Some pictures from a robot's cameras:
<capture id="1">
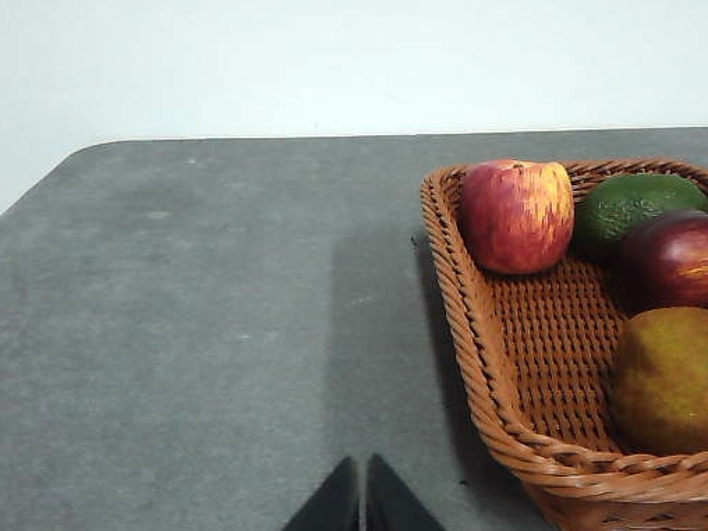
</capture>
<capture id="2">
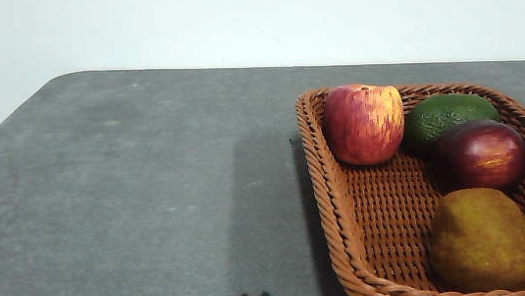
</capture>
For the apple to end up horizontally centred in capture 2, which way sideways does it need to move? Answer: Left.
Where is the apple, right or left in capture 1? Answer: Right.
